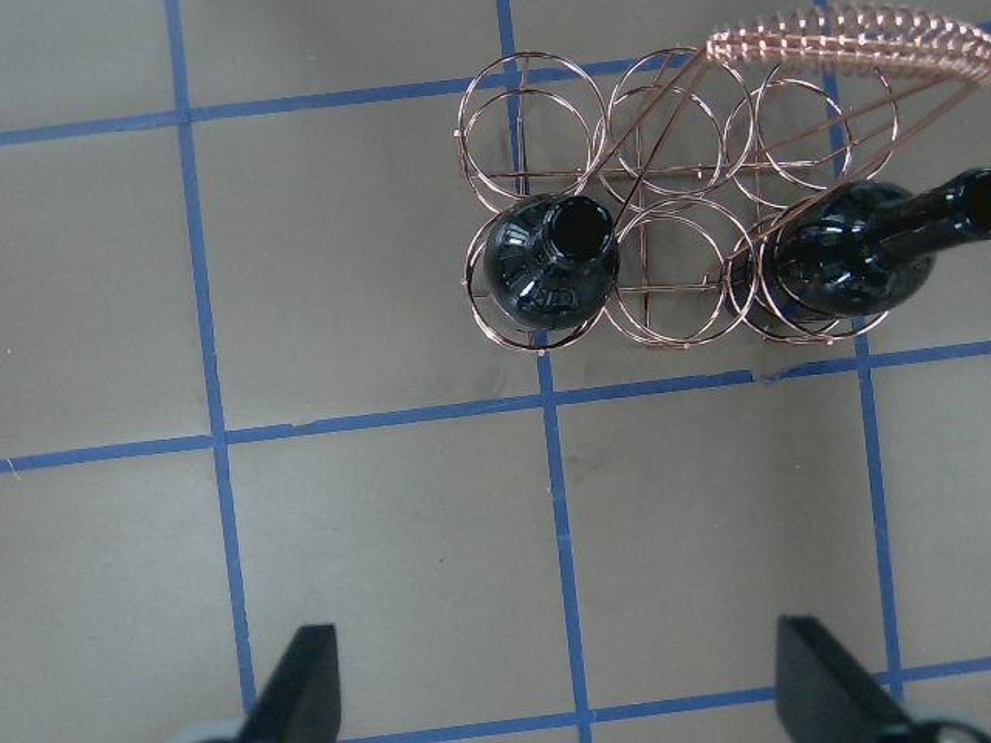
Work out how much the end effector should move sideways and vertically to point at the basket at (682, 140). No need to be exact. Right 0.12 meters and up 0.19 meters
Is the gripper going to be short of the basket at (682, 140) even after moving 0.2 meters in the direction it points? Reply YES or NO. YES
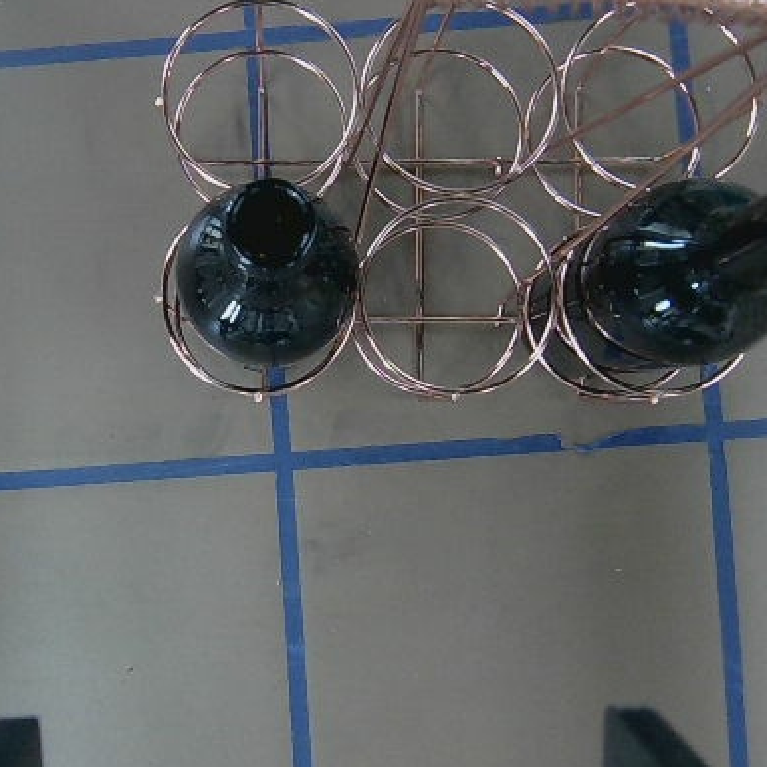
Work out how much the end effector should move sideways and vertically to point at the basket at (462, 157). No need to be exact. Right 0.10 meters and up 0.16 meters
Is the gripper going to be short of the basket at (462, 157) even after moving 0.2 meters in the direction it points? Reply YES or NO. YES
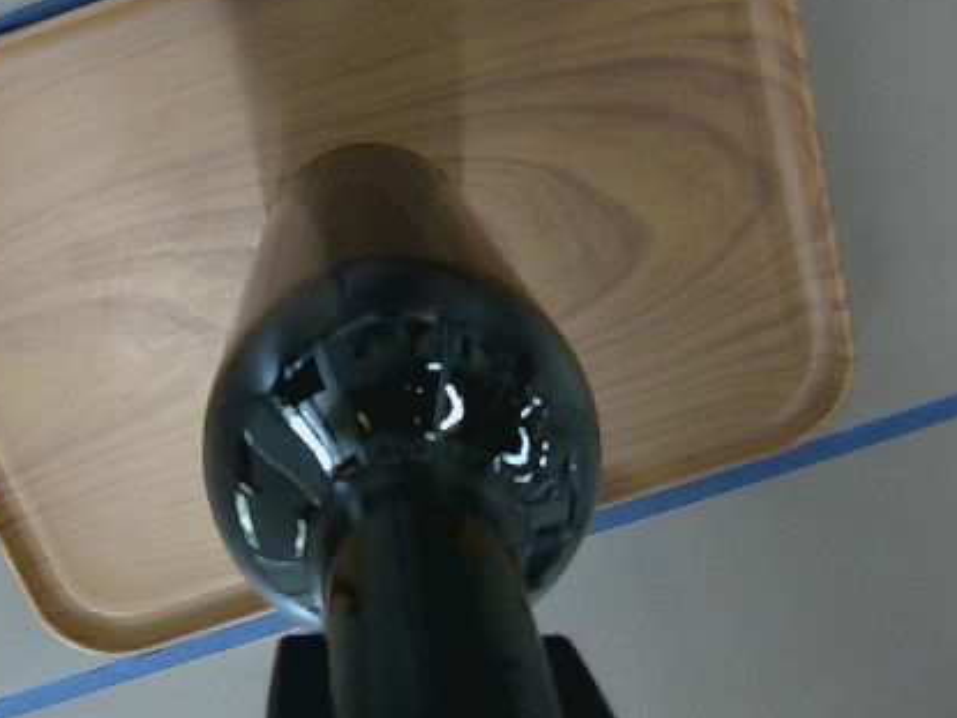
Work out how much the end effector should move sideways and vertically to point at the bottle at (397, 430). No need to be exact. Left 0.00 meters and up 0.04 meters
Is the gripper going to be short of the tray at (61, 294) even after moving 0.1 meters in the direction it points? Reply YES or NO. YES
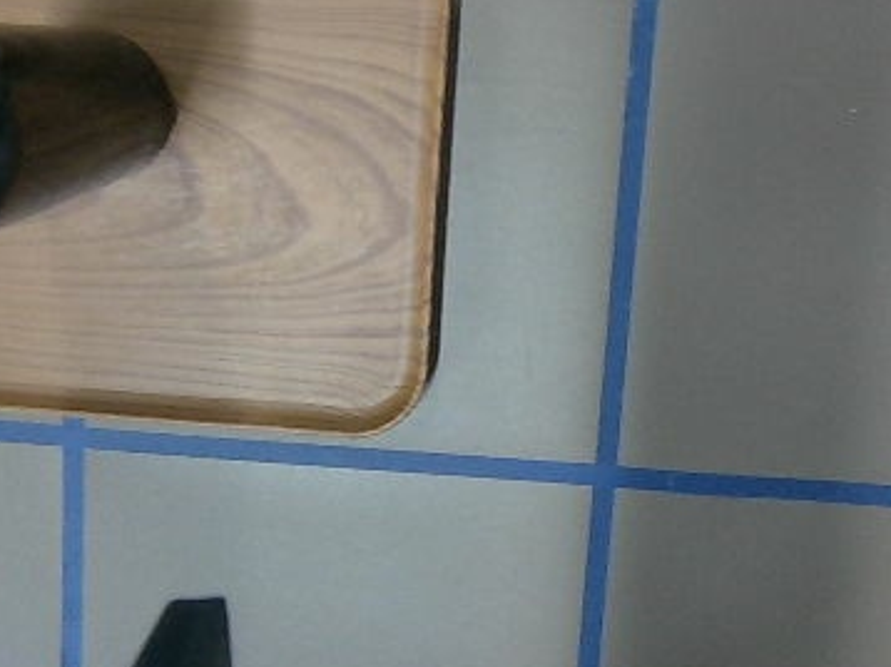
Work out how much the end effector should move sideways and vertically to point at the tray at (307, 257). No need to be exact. Left 0.09 meters and up 0.00 meters
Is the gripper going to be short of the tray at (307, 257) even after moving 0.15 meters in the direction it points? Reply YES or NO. YES
